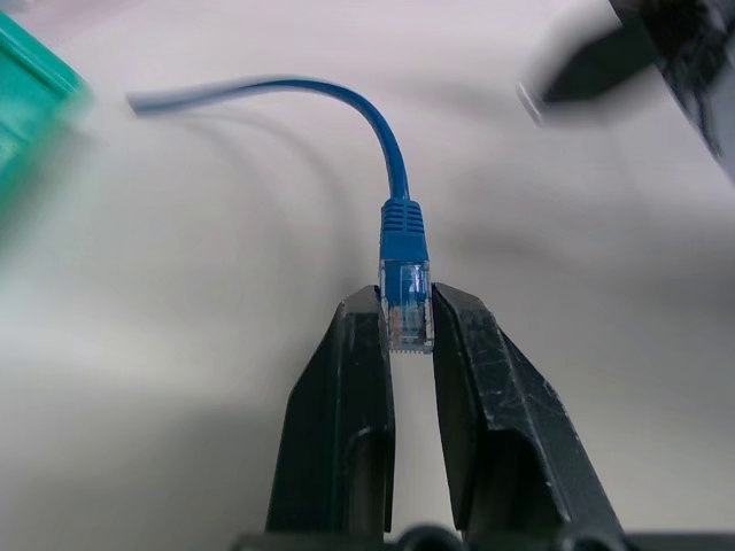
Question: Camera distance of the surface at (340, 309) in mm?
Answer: 85

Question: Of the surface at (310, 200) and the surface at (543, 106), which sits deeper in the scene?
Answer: surface at (310, 200)

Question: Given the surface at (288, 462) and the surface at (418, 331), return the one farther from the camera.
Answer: surface at (418, 331)

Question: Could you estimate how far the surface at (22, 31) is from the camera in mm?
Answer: 159

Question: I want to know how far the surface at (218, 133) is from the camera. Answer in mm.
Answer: 205

